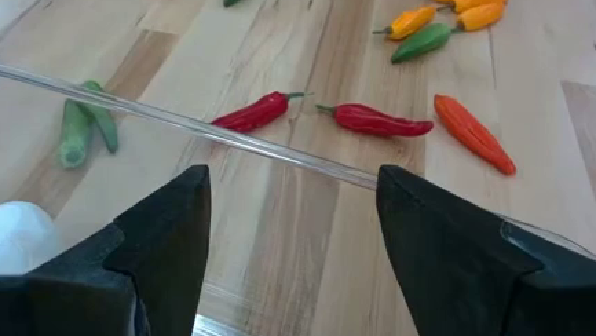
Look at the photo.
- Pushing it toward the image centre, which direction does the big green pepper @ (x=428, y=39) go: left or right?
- left
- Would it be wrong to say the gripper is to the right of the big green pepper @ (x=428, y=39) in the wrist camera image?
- yes
